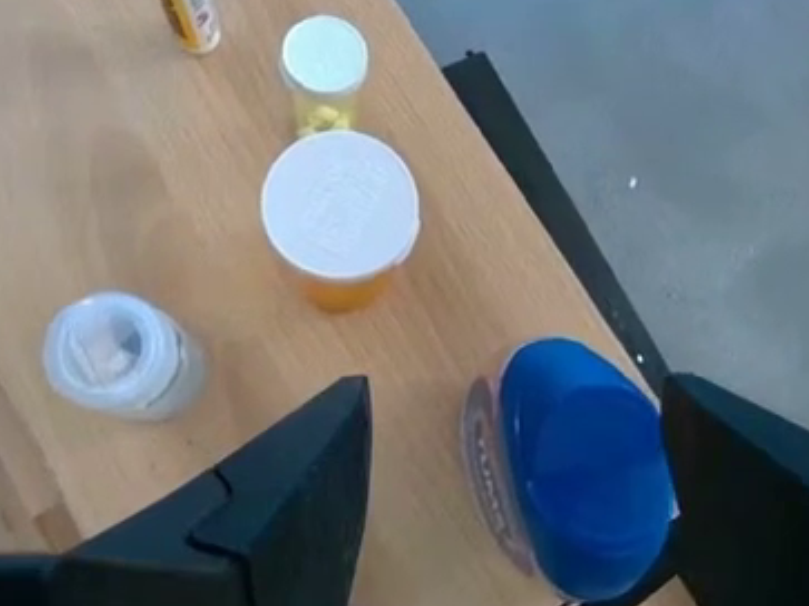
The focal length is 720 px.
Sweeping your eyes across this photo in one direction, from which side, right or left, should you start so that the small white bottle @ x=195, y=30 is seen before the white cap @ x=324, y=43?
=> left
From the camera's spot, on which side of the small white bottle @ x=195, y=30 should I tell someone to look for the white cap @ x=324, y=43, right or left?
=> right
